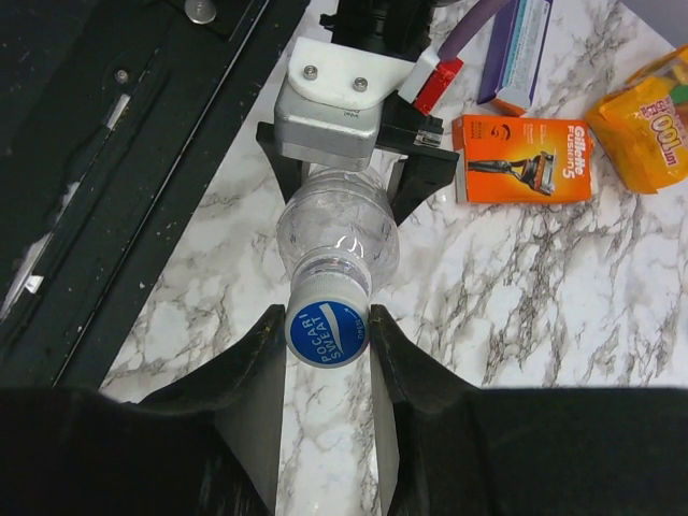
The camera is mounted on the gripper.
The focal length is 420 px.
For alignment with the bottle at pixel (338, 237), what lateral step should the arm take?
3 millimetres to the right
Which way is the orange razor box at pixel (517, 160) from the gripper, left or right?
right
Figure out the distance from the fingertips to the cap at pixel (326, 328).
18 millimetres
